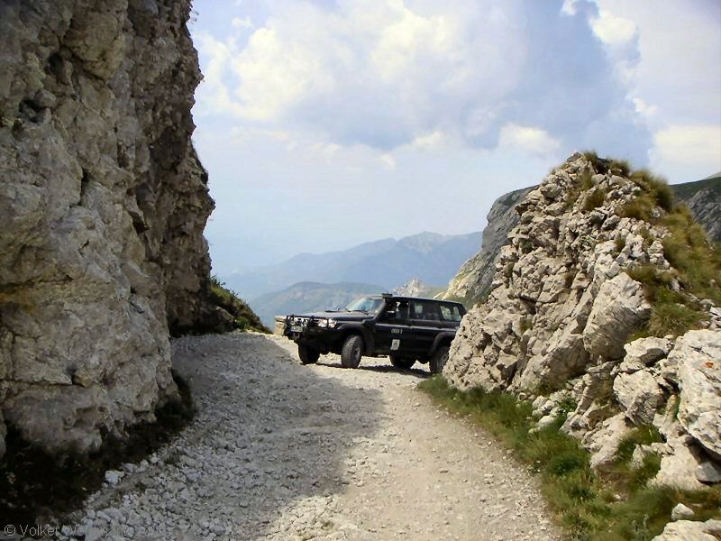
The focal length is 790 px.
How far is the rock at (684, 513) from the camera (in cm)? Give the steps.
Edges: (671, 512), (694, 512)
Physical size ≈ 15.6 cm
Size in the image = 694 - 671 = 23 px
Depth = focal length · physical size / size in the image = 790 · 15.6 / 23 = 535.8 cm
